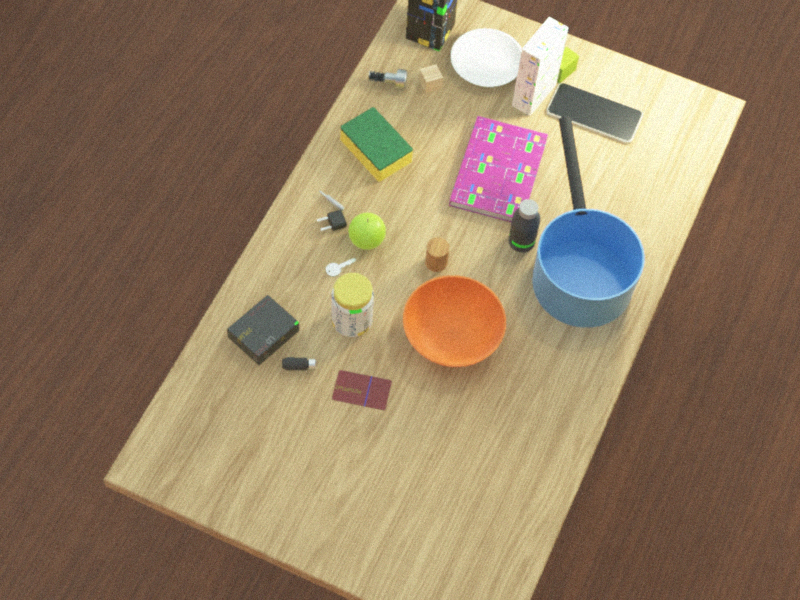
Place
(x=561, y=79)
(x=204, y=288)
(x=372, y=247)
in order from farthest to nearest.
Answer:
(x=204, y=288), (x=561, y=79), (x=372, y=247)

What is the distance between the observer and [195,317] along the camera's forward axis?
3.249 meters

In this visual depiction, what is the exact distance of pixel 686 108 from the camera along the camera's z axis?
8.575ft

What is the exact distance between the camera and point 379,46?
8.709 feet

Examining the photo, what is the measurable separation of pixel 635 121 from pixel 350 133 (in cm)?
50.3

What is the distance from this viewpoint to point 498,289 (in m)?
2.414

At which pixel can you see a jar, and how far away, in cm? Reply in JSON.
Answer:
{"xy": [352, 305], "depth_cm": 227.2}

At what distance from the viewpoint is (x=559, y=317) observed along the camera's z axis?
2.380 metres

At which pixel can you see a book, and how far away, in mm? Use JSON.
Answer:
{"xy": [498, 169], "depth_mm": 2512}

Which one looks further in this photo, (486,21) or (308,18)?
(308,18)

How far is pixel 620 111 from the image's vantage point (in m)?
2.594

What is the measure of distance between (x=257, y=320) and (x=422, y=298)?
0.871 ft

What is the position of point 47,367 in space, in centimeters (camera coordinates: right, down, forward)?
(-75.8, 14.5, 317.4)

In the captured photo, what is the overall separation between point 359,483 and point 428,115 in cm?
70.3

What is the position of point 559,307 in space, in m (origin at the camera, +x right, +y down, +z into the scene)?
(0.254, 0.012, 2.355)

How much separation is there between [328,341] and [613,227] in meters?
0.499

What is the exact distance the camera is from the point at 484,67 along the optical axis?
263.5cm

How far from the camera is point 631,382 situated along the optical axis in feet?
10.542

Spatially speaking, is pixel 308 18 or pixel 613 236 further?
pixel 308 18
